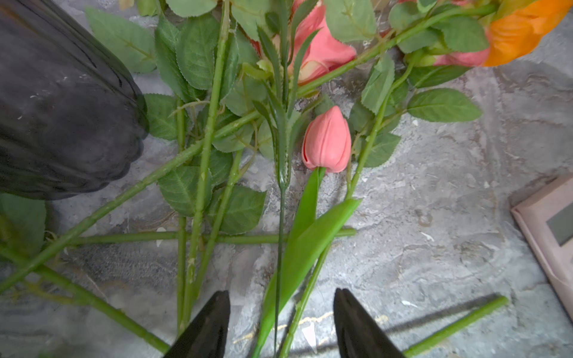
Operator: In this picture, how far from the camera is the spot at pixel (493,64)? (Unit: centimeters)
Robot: 18.7 cm
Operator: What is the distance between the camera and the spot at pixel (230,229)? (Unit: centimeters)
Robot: 14.5 cm
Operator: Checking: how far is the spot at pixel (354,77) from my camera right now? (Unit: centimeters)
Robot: 18.8 cm
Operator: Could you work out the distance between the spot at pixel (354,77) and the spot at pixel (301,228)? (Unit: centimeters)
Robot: 14.2 cm
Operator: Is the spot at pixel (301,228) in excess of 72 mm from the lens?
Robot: Yes
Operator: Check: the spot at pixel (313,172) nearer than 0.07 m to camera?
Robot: No
